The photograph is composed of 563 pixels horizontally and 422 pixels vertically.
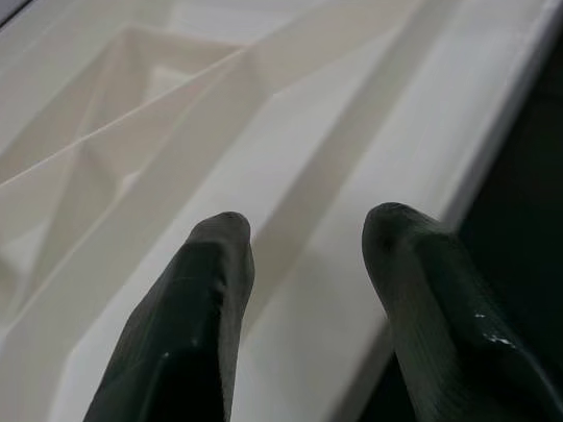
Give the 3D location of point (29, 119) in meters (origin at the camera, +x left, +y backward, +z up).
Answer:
(0.125, -0.207, 0.046)

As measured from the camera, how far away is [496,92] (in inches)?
5.75

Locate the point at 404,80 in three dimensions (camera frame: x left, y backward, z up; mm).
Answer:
(-50, -172, 53)

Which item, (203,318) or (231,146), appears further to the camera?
(231,146)

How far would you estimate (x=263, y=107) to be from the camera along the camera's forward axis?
19.2 centimetres

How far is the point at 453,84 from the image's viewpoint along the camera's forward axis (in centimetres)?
15.5

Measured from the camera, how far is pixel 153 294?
6.5cm

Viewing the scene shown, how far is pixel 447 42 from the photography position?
165 millimetres

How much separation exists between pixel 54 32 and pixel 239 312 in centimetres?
24.8

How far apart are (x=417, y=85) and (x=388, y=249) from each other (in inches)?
3.81

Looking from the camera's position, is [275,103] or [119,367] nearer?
[119,367]

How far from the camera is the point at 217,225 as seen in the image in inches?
3.42

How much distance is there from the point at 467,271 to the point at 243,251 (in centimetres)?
3.9

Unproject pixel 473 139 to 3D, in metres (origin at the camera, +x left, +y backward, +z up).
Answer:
(-0.063, -0.139, 0.024)

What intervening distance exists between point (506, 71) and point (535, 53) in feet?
0.05

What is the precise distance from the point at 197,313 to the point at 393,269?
0.04 m

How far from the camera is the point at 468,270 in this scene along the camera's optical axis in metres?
0.07

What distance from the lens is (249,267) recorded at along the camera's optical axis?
0.09 m

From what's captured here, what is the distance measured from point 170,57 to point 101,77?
40 mm

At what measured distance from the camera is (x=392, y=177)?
0.458 ft

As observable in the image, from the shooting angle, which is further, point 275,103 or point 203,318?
point 275,103
